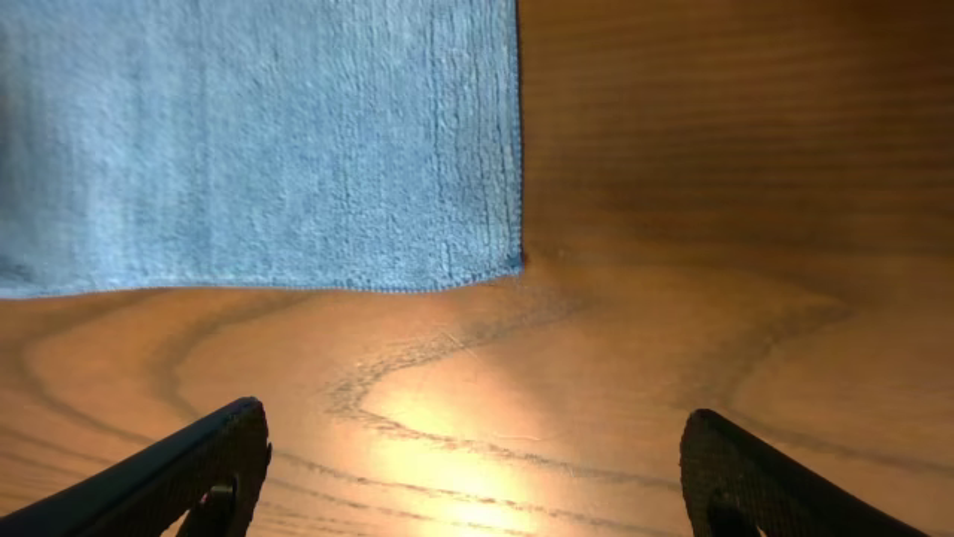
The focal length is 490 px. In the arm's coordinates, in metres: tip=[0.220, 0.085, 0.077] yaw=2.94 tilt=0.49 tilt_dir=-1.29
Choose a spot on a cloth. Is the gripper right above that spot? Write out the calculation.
Cloth: pixel (257, 142)
Spot straight below the gripper: (530, 360)
Gap right in the picture ≈ -0.118 m
Gap up in the picture ≈ 0.087 m
Picture right, in the arm's axes = (cos(yaw), sin(yaw)) = (cos(2.94), sin(2.94)) = (-0.980, 0.200)
Picture up, in the arm's axes = (-sin(yaw), cos(yaw)) = (-0.200, -0.980)
Move = gap right · picture right + gap up · picture up = -0.118 · (-0.980, 0.200) + 0.087 · (-0.200, -0.980) = (0.098, -0.109) m
Target = tip + move = (0.220, 0.085) + (0.098, -0.109) = (0.318, -0.024) m
Distance to move = √(0.098² + (-0.109)²) = 0.147 m
Lined up (within 0.02 m)? 0.147 ≥ 0.02, so no
